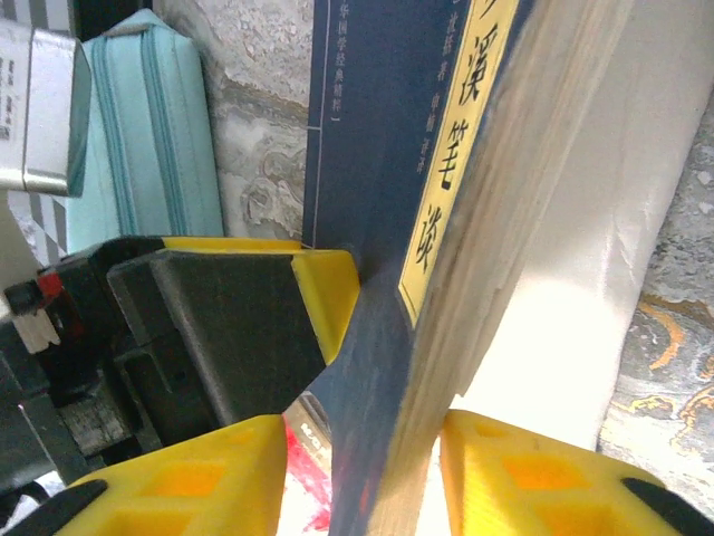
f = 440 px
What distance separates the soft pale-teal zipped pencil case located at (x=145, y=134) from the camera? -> 221 millimeters
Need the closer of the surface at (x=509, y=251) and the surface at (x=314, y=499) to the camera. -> the surface at (x=509, y=251)
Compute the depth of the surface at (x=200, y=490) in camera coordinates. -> 73 millimeters
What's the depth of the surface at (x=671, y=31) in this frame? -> 100 millimeters
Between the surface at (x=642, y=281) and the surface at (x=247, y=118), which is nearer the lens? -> the surface at (x=642, y=281)
